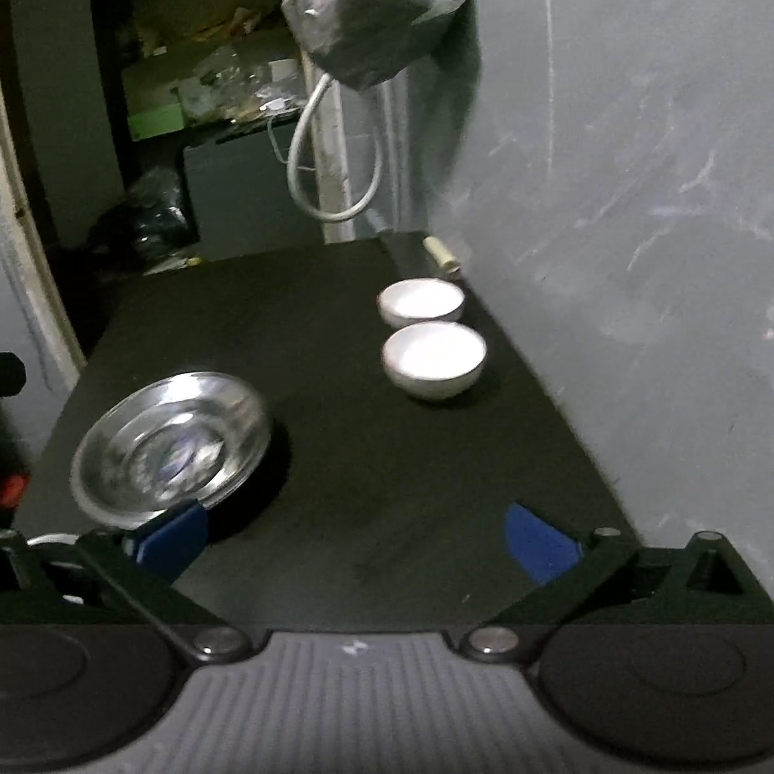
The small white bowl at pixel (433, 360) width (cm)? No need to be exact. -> Roughly 9cm.
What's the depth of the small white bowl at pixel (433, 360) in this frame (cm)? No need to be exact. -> Roughly 42cm.
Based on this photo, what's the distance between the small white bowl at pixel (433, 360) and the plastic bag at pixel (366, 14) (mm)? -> Roughly 373mm.
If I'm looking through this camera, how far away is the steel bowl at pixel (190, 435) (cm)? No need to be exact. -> Roughly 38cm.
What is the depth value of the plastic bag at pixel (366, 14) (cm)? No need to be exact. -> Roughly 38cm.
